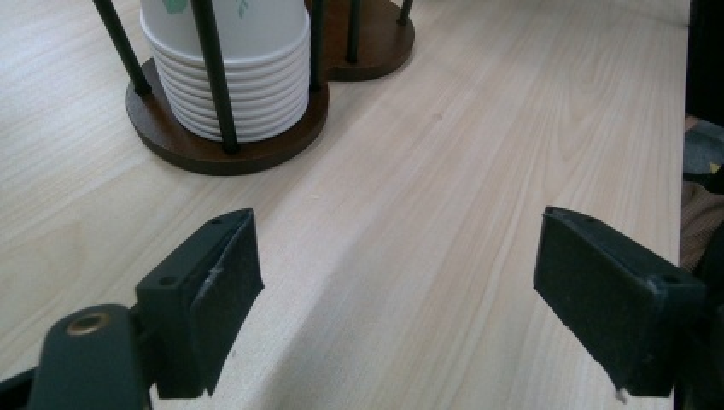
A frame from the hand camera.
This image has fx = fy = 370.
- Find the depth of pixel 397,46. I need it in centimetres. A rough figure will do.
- ~25 centimetres
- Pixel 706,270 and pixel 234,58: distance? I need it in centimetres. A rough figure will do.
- ~32 centimetres
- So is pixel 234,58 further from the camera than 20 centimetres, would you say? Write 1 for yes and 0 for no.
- 0
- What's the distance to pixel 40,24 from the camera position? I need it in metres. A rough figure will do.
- ~0.23 metres
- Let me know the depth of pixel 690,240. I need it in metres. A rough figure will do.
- ~0.27 metres
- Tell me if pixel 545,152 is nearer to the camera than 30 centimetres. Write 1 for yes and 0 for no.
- 1
